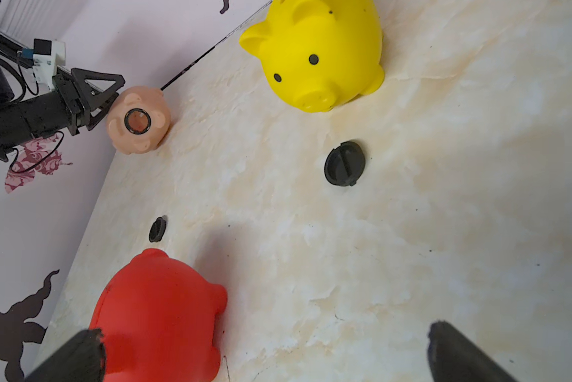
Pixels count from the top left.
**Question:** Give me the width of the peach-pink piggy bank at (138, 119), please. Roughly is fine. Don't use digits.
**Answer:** eleven centimetres

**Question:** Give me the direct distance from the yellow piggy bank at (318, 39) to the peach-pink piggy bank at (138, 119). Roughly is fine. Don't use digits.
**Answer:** forty-five centimetres

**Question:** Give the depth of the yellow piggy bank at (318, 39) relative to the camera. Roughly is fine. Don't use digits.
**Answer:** twenty-five centimetres

